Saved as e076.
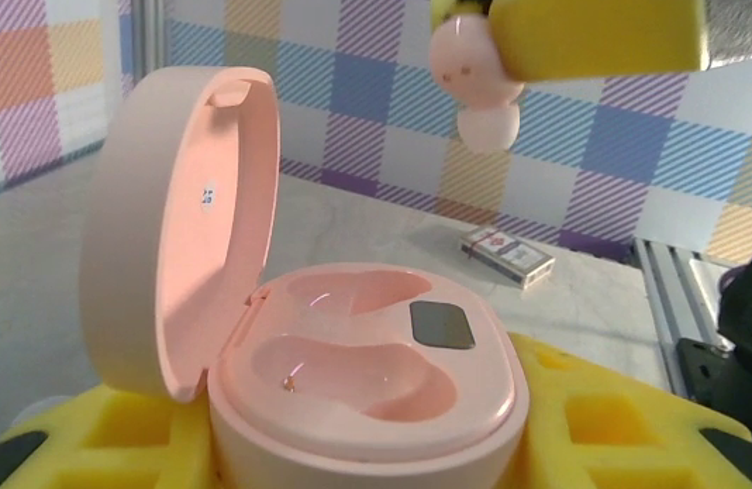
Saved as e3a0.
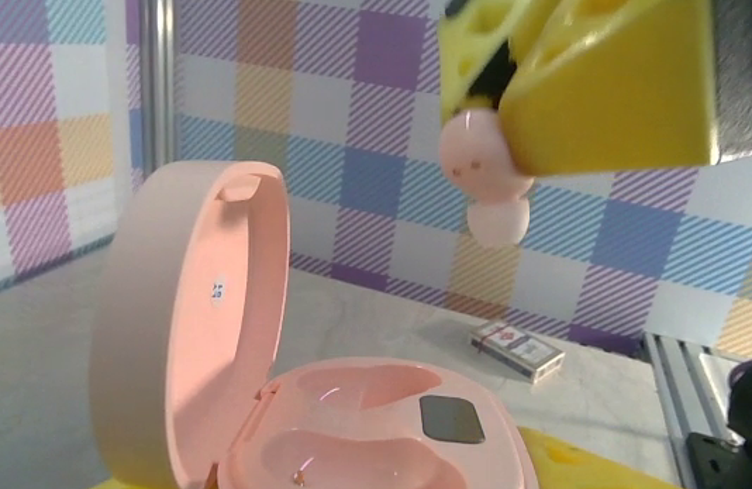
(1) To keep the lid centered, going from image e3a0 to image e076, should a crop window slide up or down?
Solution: up
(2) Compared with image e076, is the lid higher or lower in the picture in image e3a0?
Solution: lower
